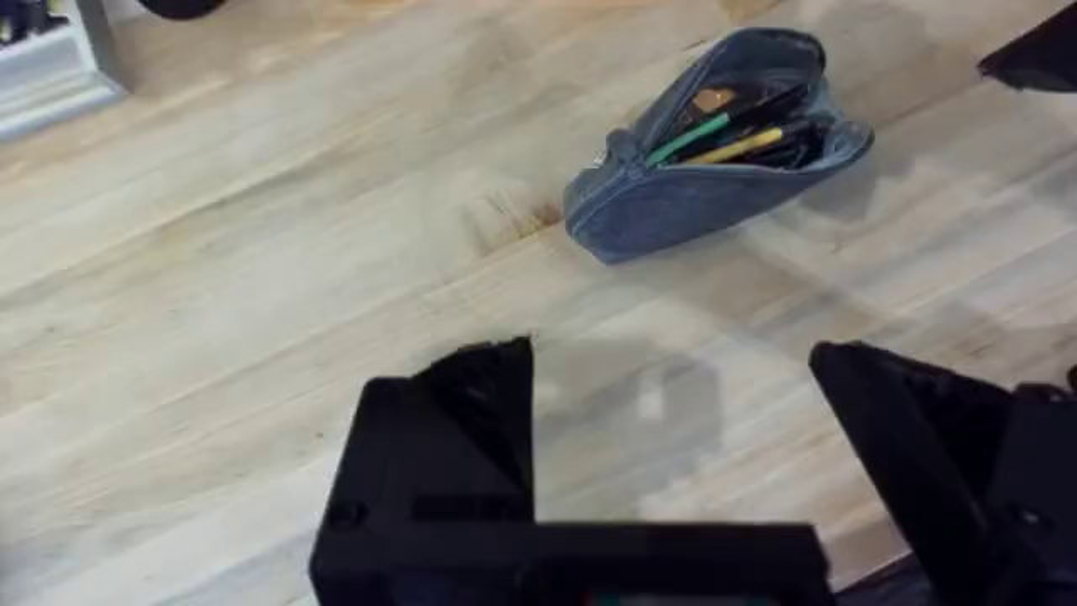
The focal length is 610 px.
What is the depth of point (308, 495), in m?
0.479
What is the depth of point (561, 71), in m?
0.523
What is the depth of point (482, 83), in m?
0.521
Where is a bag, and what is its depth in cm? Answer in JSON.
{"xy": [675, 201], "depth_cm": 44.1}
